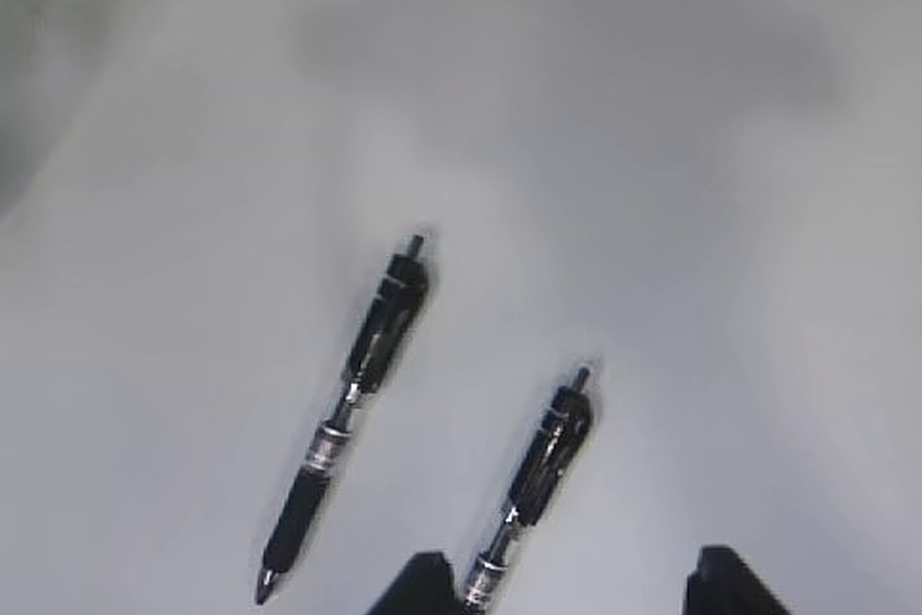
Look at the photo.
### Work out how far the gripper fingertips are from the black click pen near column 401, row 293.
21.7 centimeters

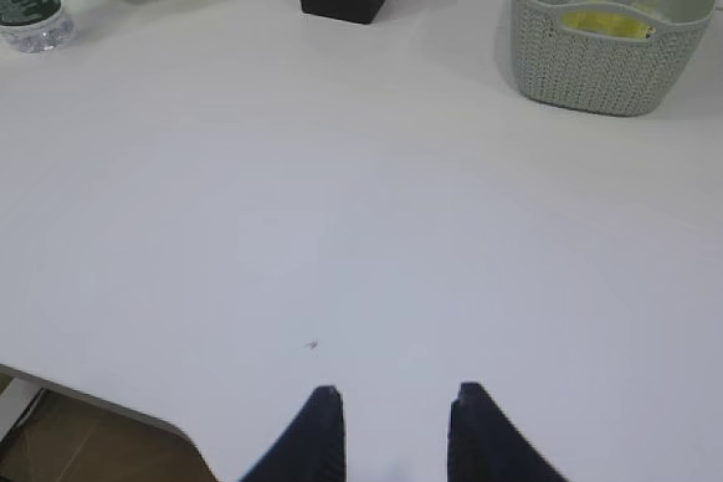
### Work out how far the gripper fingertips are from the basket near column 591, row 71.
42.7 centimeters

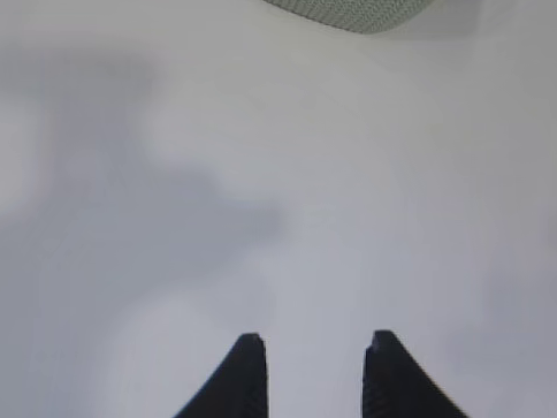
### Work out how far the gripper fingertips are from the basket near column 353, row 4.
28.2 centimeters

